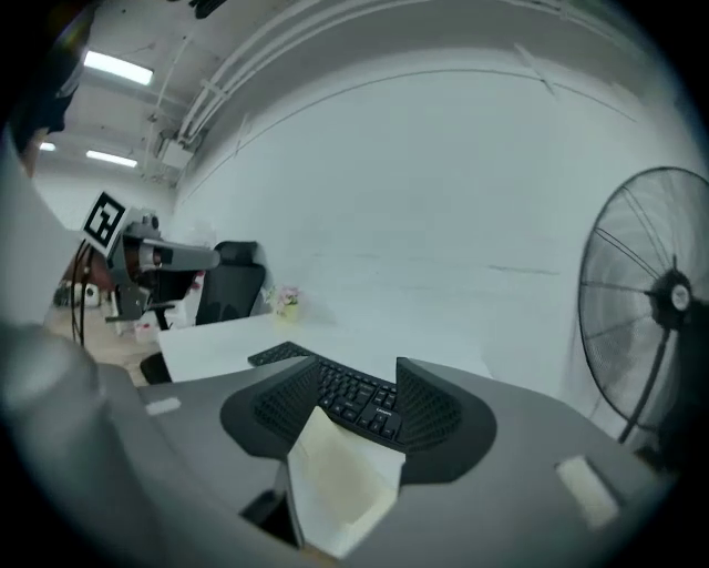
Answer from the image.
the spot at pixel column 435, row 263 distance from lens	55 centimetres
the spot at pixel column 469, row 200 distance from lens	49 centimetres
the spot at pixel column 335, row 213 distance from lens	73 centimetres
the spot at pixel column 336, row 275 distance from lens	73 centimetres
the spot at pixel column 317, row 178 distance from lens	78 centimetres
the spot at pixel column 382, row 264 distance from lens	63 centimetres
